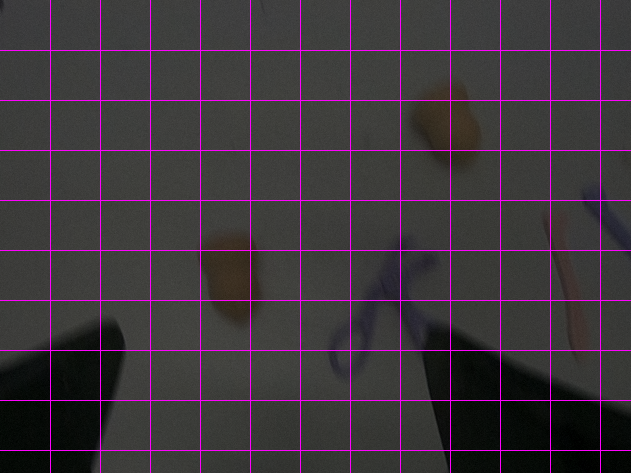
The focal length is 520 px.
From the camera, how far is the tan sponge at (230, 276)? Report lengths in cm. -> 31.7
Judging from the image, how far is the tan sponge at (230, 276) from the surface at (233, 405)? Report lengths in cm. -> 8.5
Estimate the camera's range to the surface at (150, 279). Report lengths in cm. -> 34.2
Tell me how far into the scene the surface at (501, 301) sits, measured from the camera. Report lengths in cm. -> 35.4
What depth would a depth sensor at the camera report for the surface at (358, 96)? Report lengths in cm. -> 38.5
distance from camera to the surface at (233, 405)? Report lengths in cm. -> 32.5
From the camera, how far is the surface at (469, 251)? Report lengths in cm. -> 36.1
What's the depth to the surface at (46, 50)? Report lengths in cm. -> 38.0
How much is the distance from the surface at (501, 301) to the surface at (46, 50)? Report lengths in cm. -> 37.5
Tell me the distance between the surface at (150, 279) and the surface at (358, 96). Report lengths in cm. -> 19.8
